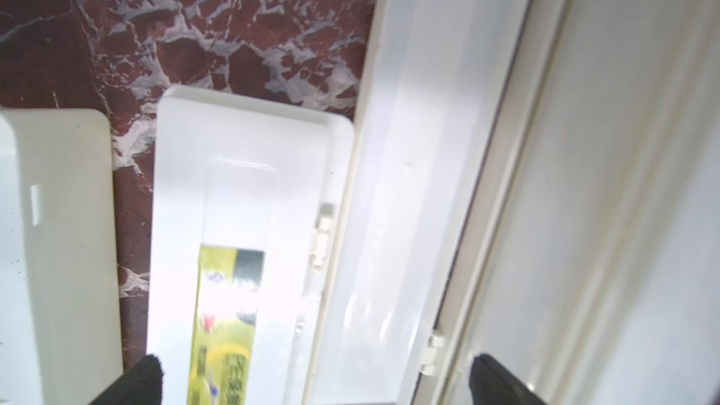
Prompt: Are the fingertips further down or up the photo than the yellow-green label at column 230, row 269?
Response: In the photo, the fingertips appear further down.

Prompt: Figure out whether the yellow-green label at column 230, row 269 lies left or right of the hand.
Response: Going by the photo, left.

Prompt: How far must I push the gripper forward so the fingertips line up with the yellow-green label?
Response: Around 5.9 centimeters to go.

